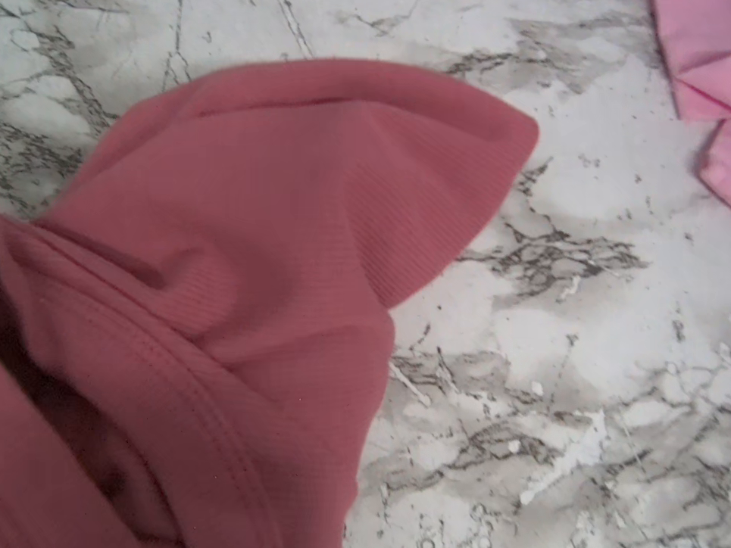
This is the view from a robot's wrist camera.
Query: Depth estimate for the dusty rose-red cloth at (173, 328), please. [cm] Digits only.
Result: 11.6
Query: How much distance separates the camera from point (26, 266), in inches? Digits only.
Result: 4.4
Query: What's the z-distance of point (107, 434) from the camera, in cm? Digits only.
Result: 10.5
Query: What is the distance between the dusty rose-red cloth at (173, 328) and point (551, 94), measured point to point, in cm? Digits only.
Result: 21.0
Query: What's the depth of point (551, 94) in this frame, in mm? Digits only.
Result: 256
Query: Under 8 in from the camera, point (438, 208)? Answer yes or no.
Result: Yes
